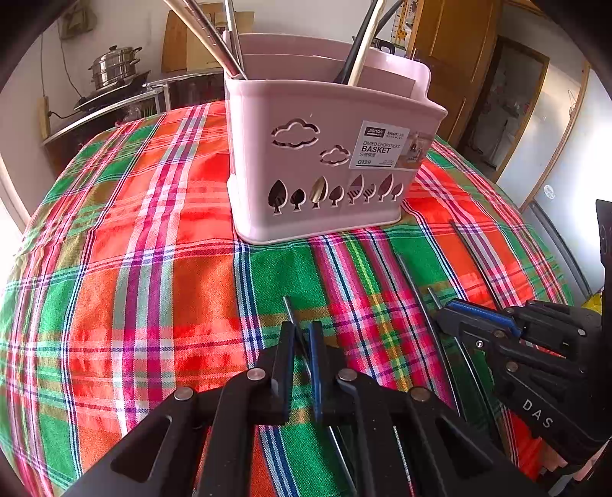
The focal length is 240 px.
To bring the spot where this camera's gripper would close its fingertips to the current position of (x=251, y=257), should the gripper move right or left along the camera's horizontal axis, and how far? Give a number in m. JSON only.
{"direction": "left", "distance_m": 0.033}

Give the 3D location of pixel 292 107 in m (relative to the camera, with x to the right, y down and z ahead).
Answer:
(-0.005, -0.077, 0.095)

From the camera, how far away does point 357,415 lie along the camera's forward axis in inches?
2.39

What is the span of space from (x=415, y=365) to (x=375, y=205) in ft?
0.403

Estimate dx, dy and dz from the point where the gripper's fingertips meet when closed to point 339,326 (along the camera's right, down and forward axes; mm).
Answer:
(22, 0, 4)

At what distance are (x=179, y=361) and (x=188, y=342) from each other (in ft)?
0.041

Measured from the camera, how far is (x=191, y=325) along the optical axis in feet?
0.398

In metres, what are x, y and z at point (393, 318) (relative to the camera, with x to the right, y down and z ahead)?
(0.057, 0.032, 0.139)

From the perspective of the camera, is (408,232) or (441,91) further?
(441,91)

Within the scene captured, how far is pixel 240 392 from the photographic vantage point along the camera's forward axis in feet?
0.224

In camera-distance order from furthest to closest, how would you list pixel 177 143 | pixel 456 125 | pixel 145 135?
pixel 456 125 > pixel 145 135 > pixel 177 143

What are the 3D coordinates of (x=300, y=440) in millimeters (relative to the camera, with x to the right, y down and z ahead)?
(-1, 87, 94)

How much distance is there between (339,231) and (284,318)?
3.33 inches

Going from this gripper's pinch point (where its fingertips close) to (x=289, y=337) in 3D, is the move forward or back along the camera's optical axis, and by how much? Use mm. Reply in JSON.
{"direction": "back", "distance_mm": 25}

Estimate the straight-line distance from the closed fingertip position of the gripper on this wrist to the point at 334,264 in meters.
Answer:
0.052

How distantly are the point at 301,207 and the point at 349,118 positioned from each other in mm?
68

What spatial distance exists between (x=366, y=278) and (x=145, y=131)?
1.319 ft

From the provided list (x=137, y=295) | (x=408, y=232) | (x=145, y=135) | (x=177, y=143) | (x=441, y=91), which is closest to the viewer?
(x=137, y=295)

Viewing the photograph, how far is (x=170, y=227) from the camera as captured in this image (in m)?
0.157

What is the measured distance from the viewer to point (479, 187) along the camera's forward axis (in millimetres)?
289

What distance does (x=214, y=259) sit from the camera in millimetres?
147

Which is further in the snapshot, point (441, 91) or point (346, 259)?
point (441, 91)

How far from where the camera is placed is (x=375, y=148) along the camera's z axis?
0.425 feet

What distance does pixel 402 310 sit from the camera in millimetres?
144

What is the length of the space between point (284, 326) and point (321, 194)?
0.291ft

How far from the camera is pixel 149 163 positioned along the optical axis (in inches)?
8.50

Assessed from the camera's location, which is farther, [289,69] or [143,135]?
[143,135]
